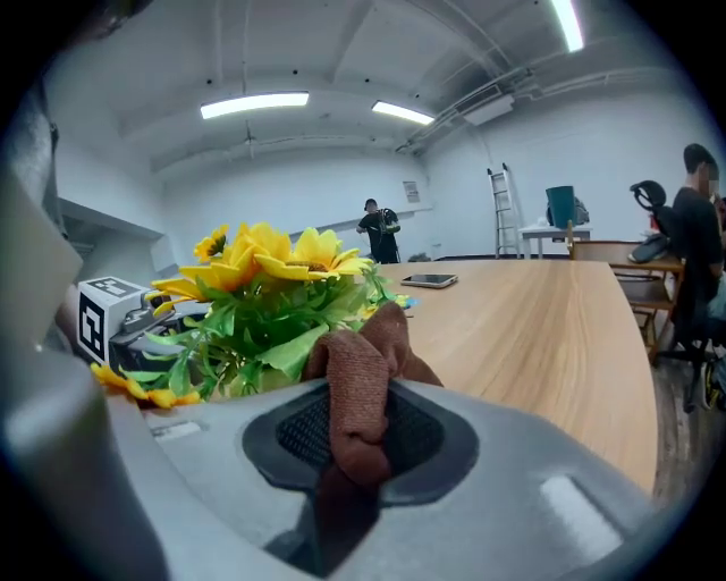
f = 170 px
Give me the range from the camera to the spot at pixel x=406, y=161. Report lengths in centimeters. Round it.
Approx. 359 centimeters
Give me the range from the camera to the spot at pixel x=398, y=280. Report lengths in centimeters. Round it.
Approx. 60 centimeters
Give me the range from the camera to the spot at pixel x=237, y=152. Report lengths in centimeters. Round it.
Approx. 199 centimeters
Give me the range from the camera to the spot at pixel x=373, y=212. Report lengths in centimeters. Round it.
Approx. 265 centimeters
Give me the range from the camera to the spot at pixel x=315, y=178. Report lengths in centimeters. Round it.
Approx. 282 centimeters
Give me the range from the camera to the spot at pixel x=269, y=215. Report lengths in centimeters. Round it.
Approx. 259 centimeters
